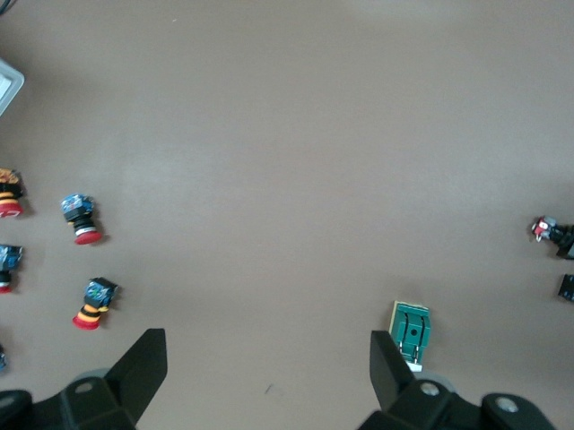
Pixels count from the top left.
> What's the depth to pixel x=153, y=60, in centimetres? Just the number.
55.7
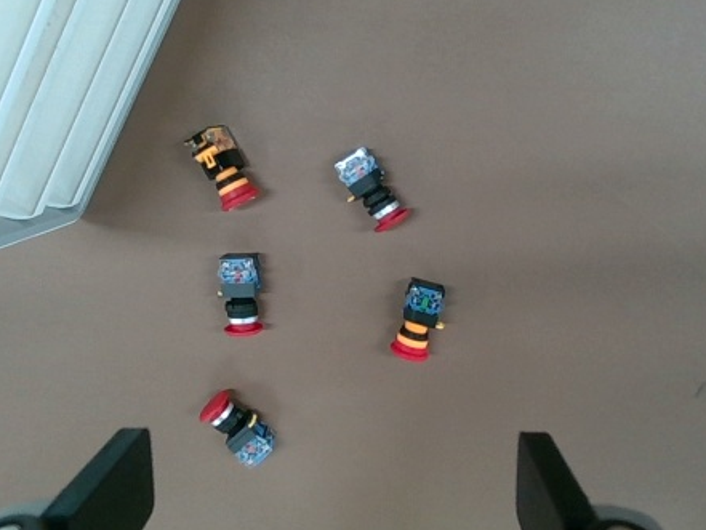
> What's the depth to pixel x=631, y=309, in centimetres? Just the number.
61.3
